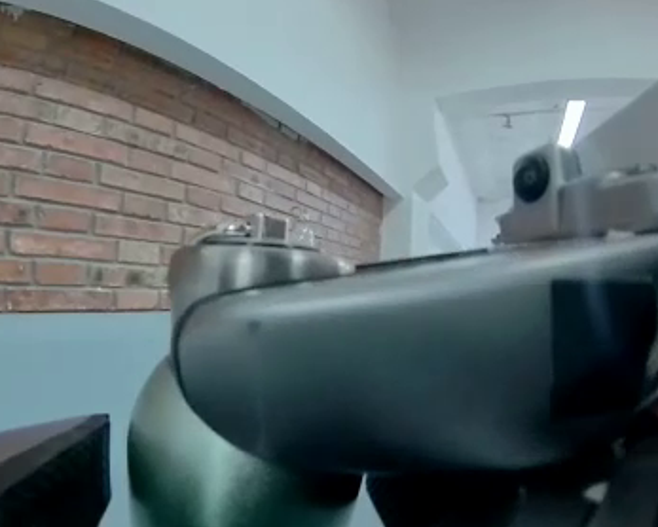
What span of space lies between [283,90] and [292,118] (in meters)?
0.11

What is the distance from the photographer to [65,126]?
0.40m

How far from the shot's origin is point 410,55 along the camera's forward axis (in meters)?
1.84

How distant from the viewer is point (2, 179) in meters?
0.30

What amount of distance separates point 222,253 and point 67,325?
51.6 cm

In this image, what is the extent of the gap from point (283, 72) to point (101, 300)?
2.740 feet

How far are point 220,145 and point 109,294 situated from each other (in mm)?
526

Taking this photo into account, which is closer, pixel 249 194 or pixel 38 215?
pixel 38 215

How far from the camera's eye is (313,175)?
3.850ft

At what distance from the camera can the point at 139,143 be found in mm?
555

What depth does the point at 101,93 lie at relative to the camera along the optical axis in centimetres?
46.5

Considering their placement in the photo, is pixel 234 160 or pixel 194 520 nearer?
pixel 194 520

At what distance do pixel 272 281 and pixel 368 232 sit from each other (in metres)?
1.59

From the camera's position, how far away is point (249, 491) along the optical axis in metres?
0.07

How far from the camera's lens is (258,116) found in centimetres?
89.6

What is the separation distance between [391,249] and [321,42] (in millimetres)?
1142

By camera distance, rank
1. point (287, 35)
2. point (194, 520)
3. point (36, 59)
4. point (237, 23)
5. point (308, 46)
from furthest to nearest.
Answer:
point (308, 46) > point (287, 35) > point (237, 23) > point (36, 59) > point (194, 520)

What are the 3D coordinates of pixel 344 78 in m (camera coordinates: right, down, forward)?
(0.099, -0.780, 1.153)

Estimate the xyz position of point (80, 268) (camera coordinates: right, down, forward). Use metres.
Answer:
(-0.504, 0.001, 0.448)

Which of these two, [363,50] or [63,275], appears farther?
[363,50]

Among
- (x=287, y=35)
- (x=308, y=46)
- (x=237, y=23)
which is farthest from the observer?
(x=308, y=46)

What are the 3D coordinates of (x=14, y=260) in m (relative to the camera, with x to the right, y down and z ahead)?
(-0.573, -0.019, 0.330)

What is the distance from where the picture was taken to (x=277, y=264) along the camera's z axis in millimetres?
88
